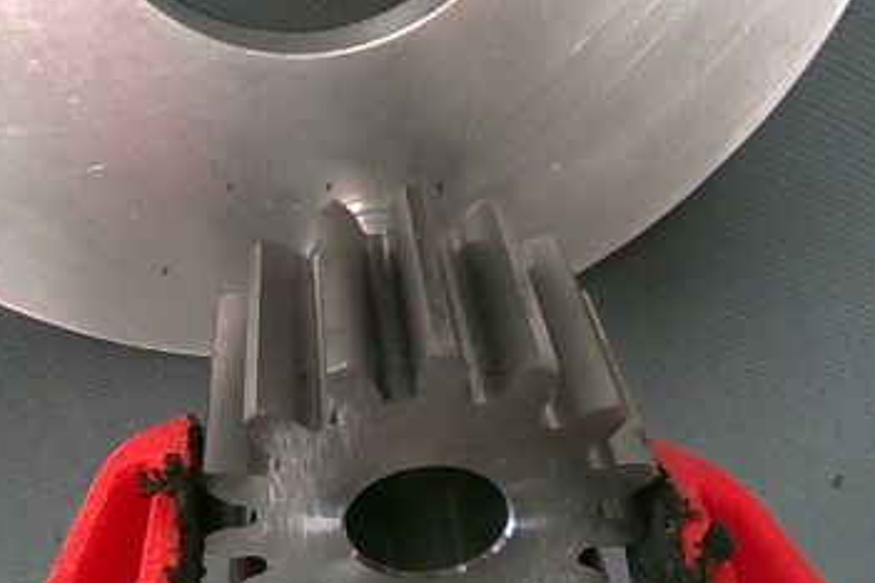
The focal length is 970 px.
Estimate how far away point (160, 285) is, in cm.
12.4
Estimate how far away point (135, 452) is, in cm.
8.7
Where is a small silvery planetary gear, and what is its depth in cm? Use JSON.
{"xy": [432, 454], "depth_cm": 8.0}
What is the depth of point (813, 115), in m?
0.130
